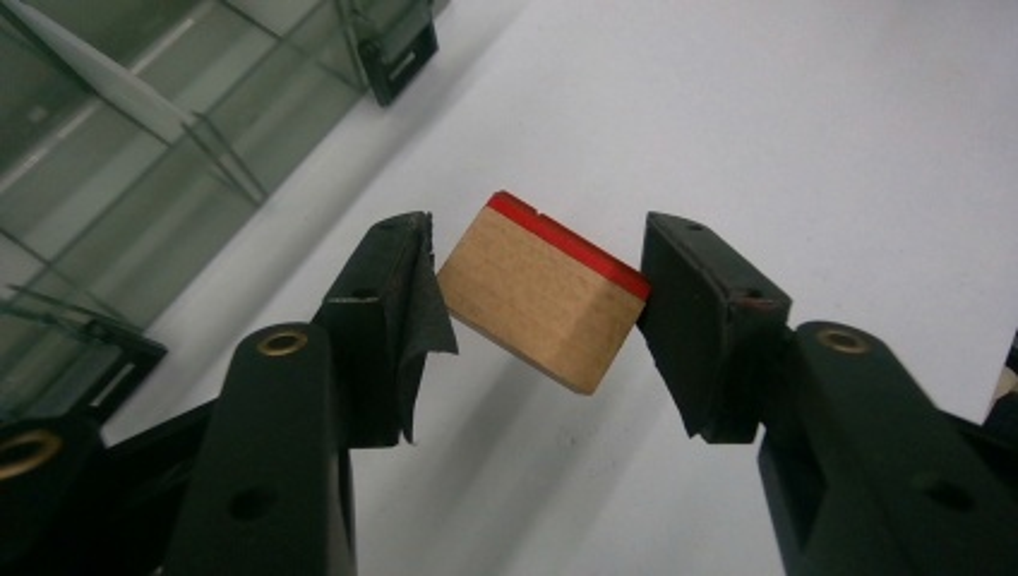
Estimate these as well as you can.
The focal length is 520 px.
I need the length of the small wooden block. 3.2 cm
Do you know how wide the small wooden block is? 2.2 cm
